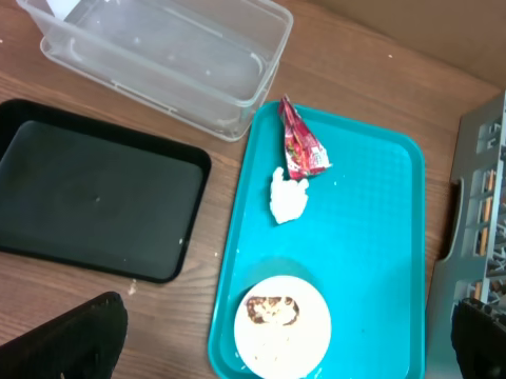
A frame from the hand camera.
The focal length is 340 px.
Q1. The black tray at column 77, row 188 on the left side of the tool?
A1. yes

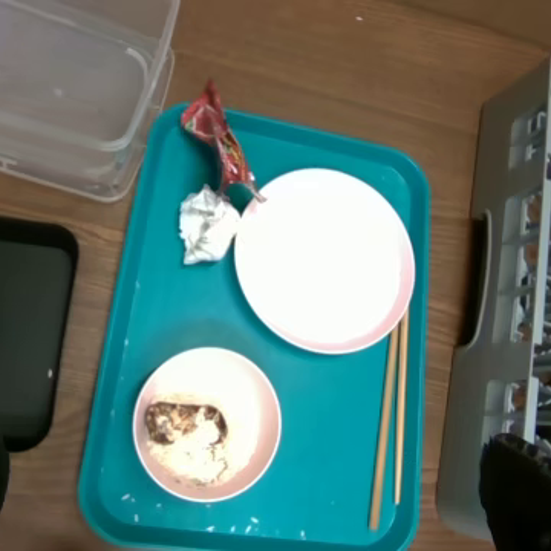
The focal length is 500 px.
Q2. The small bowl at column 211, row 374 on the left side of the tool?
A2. yes

